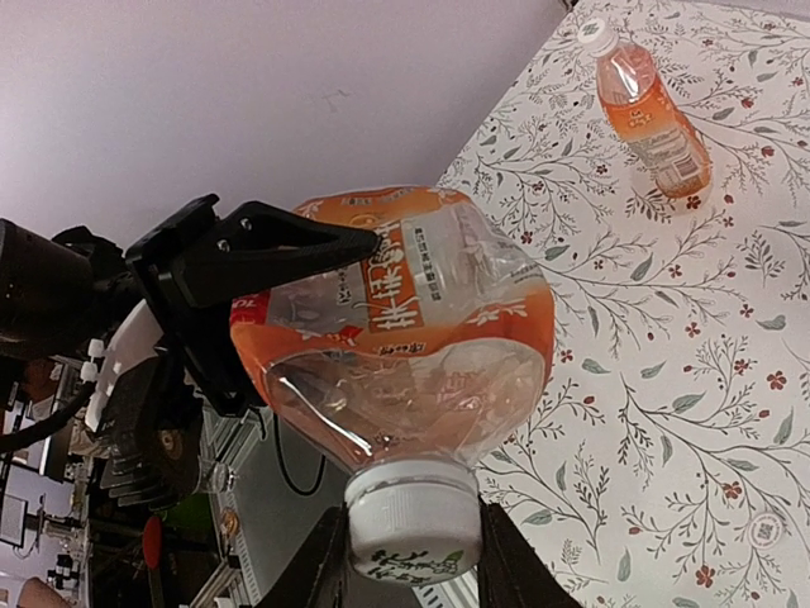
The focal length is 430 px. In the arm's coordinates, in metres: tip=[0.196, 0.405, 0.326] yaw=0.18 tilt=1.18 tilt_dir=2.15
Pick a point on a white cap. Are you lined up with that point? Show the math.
White cap: pixel (414, 512)
Where the gripper would land, going straight down: (412, 522)
Offset right in the image ≈ 0.014 m
Offset up in the image ≈ 0.000 m
Image right, in the arm's axes = (cos(yaw), sin(yaw)) = (cos(0.18), sin(0.18)) = (0.984, 0.179)
Image up, in the arm's axes = (-sin(yaw), cos(yaw)) = (-0.179, 0.984)
Move = offset right × image right + offset up × image up = 0.014 × (0.984, 0.179) + 0.000 × (-0.179, 0.984) = (0.014, 0.003) m
Target = tip + move = (0.196, 0.405) + (0.014, 0.003) = (0.210, 0.408) m
Distance to move = √(0.014² + 0.003²) = 0.014 m
Lined up (within 0.02 m)? 0.014 < 0.02, so yes
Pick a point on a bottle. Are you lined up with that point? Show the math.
Bottle: pixel (642, 113)
Where the gripper would land, going straight down: (412, 522)
Offset right in the image ≈ 0.101 m
Offset up in the image ≈ 0.277 m
Image right, in the arm's axes = (cos(yaw), sin(yaw)) = (cos(0.18), sin(0.18)) = (0.984, 0.179)
Image up, in the arm's axes = (-sin(yaw), cos(yaw)) = (-0.179, 0.984)
Move = offset right × image right + offset up × image up = 0.101 × (0.984, 0.179) + 0.277 × (-0.179, 0.984) = (0.050, 0.291) m
Target = tip + move = (0.196, 0.405) + (0.050, 0.291) = (0.246, 0.696) m
Distance to move = √(0.050² + 0.291²) = 0.295 m
Lined up (within 0.02 m)? 0.295 ≥ 0.02, so no
